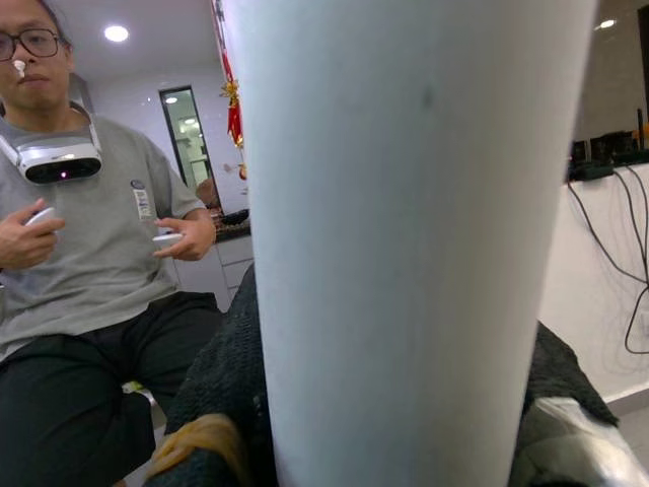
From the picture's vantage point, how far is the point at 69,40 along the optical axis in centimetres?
94.1

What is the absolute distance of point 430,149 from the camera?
0.166ft

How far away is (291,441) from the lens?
0.061 metres

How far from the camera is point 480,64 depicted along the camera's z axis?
0.156 feet

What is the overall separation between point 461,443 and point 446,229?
33 millimetres

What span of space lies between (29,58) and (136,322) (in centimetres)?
59.8

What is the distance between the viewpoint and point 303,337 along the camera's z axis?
0.060 meters

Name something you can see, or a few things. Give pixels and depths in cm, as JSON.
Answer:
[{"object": "seated person", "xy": [92, 274], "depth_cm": 92.7}]

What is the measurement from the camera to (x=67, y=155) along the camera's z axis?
893 mm

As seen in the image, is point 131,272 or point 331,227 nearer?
point 331,227

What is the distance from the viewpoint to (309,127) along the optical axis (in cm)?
5.3

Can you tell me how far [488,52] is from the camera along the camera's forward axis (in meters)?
0.047

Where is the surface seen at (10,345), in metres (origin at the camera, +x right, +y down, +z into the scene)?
(-0.654, 0.224, 0.846)

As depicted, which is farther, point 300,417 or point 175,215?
point 175,215

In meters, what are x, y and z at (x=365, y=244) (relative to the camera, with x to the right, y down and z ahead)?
(0.005, 0.001, 0.054)

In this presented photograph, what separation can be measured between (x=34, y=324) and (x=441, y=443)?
1040 mm

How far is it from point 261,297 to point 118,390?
38.20 inches
